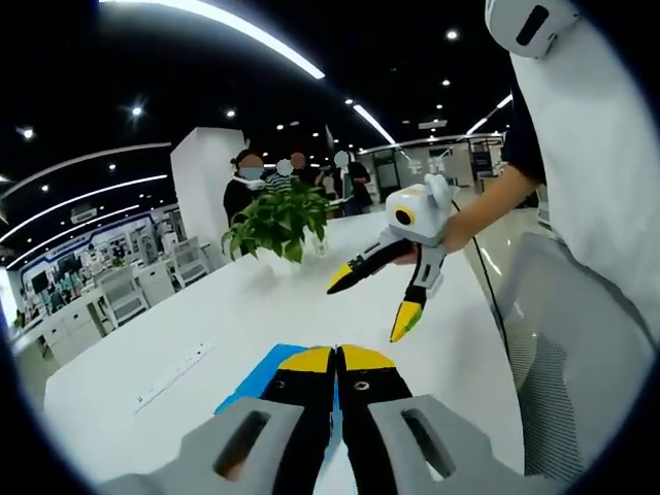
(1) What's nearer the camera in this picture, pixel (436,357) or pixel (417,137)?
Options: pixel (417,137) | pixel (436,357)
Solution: pixel (436,357)
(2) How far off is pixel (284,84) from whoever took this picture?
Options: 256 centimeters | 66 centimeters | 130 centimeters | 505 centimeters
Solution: 256 centimeters
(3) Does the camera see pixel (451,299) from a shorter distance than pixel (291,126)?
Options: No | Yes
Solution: Yes
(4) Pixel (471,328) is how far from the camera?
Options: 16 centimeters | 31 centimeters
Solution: 31 centimeters
